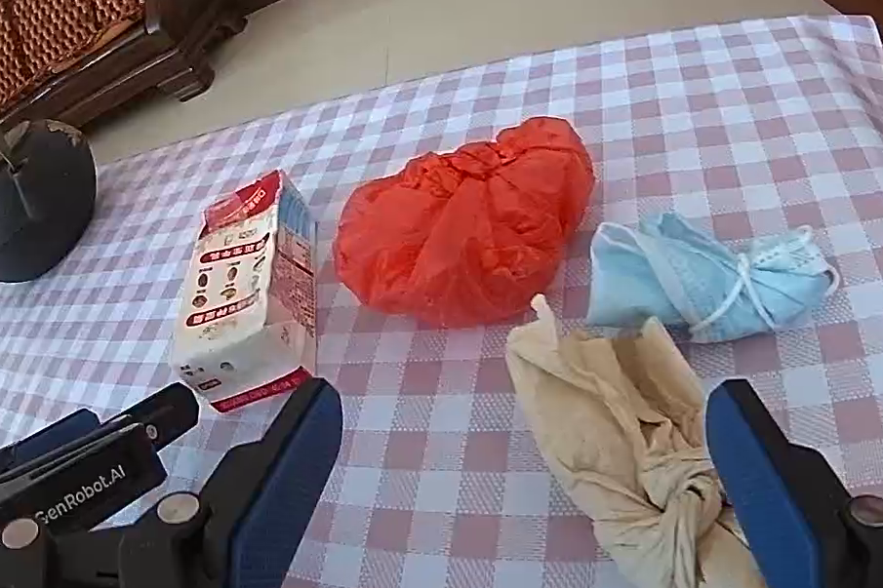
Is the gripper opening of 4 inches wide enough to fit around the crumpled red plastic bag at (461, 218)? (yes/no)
Yes
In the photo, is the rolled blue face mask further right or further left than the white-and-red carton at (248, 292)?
Right
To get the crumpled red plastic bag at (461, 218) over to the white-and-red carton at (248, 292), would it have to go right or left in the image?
Left
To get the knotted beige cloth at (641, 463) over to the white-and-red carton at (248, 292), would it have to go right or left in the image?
Left
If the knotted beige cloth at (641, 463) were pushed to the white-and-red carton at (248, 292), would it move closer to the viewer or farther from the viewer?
Farther
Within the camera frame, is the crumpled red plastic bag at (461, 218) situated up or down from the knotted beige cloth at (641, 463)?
Up
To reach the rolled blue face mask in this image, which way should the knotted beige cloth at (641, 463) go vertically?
Up
